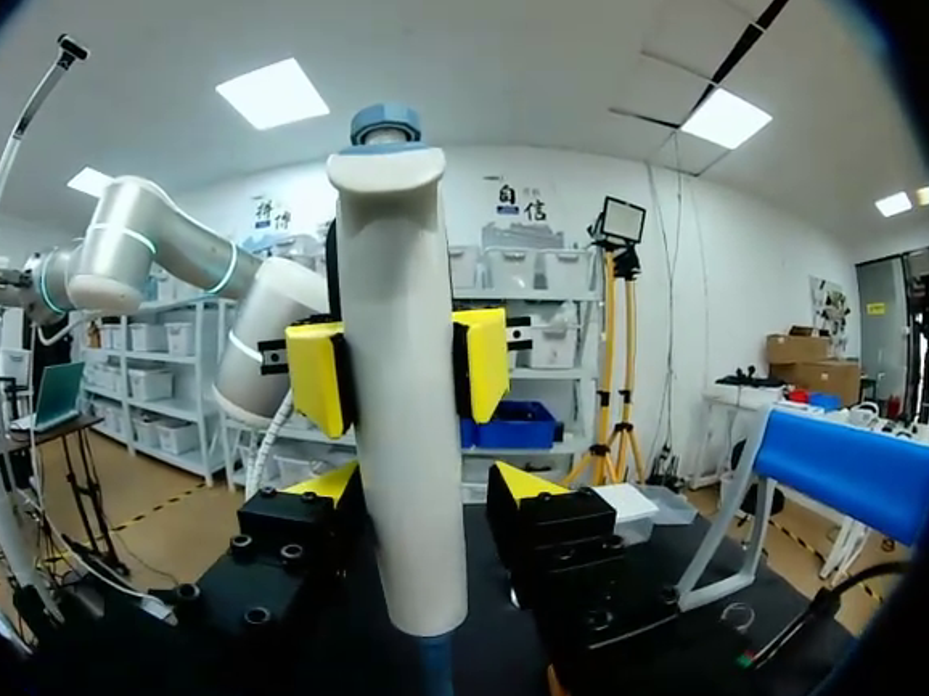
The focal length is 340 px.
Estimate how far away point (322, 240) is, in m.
1.944
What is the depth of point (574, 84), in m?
1.455
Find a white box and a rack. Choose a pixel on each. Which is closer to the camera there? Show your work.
White box: at (463, 257), depth ≈ 177.1 cm
Rack: at (209, 341), depth ≈ 223.8 cm
Compare the depths: 177.1 < 223.8
Answer: white box
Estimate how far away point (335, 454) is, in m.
2.109
